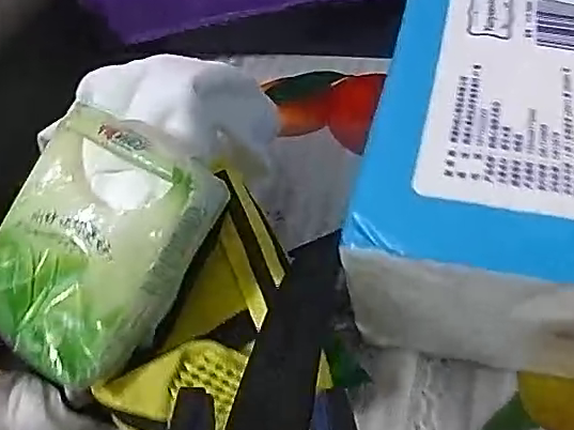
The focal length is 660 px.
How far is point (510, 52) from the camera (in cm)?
20.9
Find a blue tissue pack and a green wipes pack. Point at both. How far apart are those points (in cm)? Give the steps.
Blue tissue pack: at (495, 225), depth ≈ 17.0 cm
Green wipes pack: at (86, 263), depth ≈ 18.5 cm
Difference across the image ≈ 11.4 cm
Depth difference = 18.5 - 17.0 = 1.5 cm
Total distance = √(difference across the image² + depth difference²) = √(11.4² + 1.5²) = 11.5 cm
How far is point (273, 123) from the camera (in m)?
0.25
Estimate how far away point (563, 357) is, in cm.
18.7
